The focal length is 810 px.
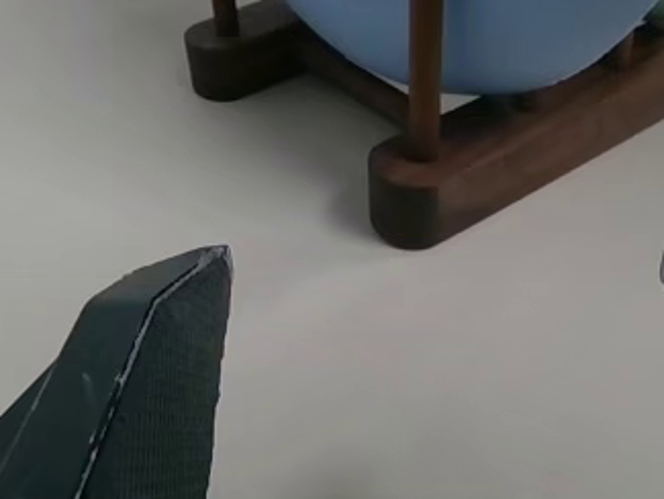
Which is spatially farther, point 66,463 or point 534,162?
point 534,162

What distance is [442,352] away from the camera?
0.174 m

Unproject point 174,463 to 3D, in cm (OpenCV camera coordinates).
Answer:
(-1.5, 2.1, 8.0)

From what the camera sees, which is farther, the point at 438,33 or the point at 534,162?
the point at 534,162

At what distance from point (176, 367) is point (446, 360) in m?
0.098

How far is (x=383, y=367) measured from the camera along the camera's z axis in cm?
17.1

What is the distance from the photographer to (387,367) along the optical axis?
0.562 ft

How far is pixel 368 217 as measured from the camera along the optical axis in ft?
0.688

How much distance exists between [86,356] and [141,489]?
12 millimetres

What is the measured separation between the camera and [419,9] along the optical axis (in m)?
0.168

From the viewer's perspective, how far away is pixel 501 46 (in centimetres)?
17.6

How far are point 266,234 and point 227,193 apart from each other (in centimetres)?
2.1

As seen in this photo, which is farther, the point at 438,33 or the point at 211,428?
the point at 438,33

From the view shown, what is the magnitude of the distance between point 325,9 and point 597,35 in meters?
0.079

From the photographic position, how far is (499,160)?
199mm

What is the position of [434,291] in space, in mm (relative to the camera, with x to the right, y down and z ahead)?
(24, 10, 189)

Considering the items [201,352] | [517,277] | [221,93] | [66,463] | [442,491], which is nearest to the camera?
[66,463]

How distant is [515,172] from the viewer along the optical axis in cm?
20.5

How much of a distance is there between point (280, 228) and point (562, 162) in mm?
79

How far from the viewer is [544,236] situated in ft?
0.664

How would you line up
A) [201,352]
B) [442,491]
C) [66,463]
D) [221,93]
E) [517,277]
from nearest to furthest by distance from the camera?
[66,463], [201,352], [442,491], [517,277], [221,93]

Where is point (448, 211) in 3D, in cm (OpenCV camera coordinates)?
(2.8, -0.9, 19.6)

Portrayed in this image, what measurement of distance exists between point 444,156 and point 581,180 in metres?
0.047
